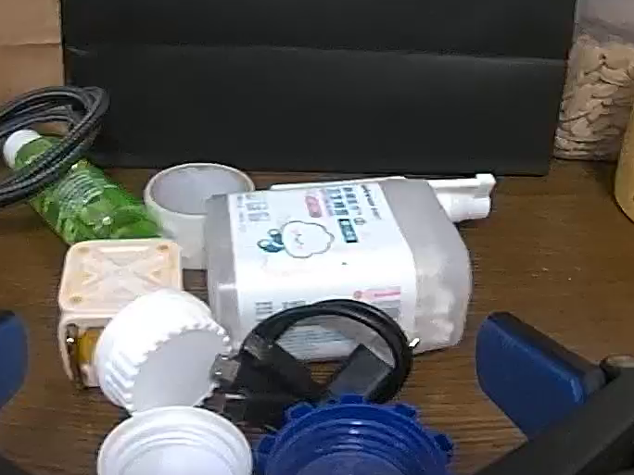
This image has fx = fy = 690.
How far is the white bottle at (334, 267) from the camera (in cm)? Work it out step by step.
Real span ≈ 8.6 cm
Opposite edges: (207, 273), (470, 262)
Span in the image = √((470 - 207)² + (273 - 262)²) = 263 px
Depth = focal length × real span / span in the image = 690 × 8.6 / 263 = 22.6 cm
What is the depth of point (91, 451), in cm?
19.5
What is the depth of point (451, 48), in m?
0.335
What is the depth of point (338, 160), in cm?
35.9
